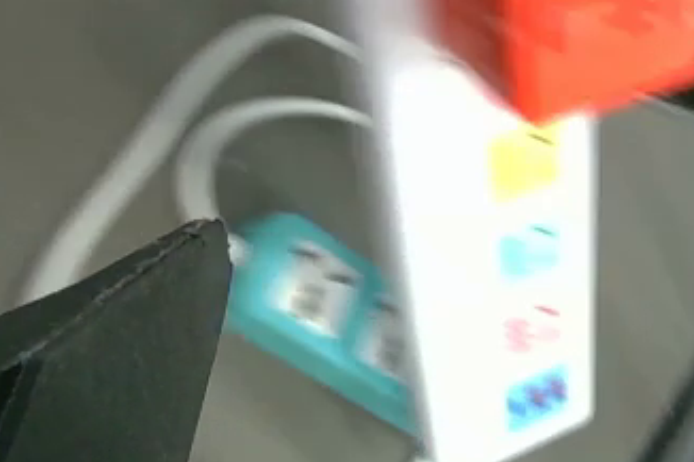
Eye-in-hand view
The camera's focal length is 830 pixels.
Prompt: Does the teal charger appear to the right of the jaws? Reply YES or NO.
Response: NO

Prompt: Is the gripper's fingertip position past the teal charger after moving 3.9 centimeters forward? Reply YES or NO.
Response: NO

